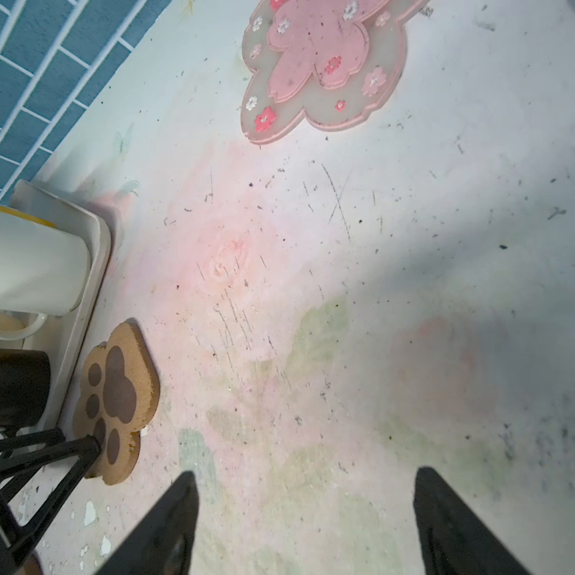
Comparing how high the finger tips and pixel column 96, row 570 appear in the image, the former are higher.
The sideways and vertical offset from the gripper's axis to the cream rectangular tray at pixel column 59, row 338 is 270 mm to the left and 112 mm down.
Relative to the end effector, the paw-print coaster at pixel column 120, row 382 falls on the left.
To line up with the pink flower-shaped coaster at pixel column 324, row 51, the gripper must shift right.
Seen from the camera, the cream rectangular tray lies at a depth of 362 mm.
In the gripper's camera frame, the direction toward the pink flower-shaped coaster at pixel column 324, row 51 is up.
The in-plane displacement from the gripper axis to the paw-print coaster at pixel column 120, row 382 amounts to 154 mm to the left and 96 mm down.
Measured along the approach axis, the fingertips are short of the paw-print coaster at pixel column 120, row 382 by 153 mm.
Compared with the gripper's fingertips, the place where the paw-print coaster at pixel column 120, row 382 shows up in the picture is higher.
